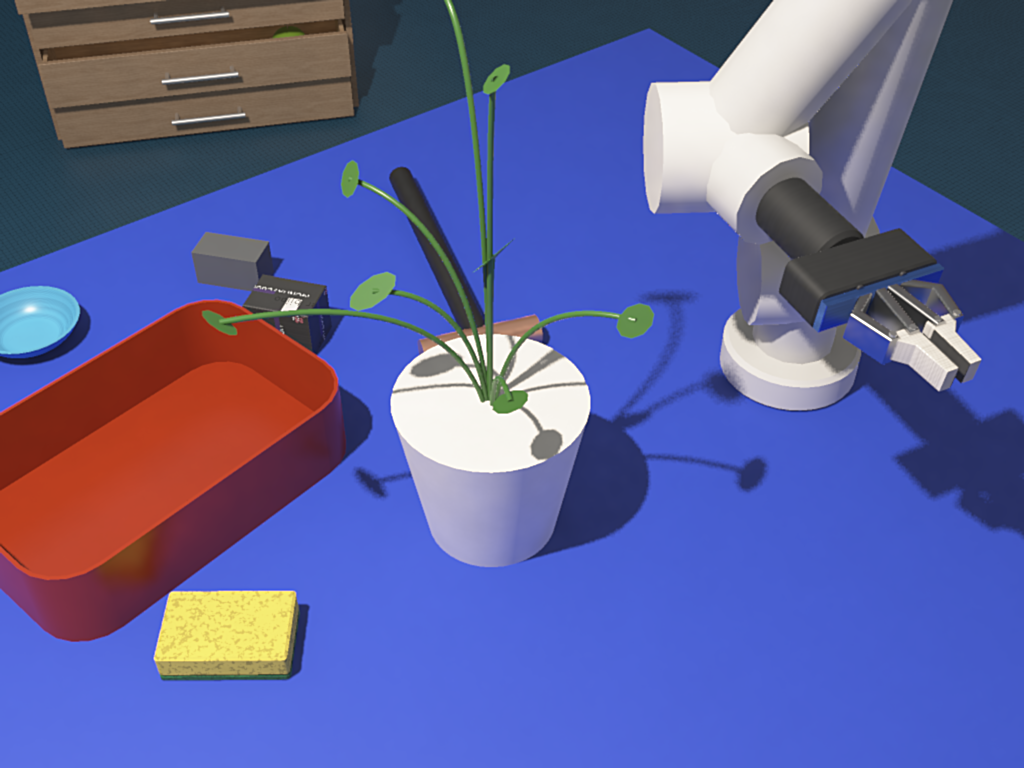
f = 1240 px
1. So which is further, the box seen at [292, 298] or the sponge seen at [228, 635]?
The box
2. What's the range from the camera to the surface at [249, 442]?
104.1cm
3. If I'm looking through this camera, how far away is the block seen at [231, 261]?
117.3cm
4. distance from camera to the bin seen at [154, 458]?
102.7cm
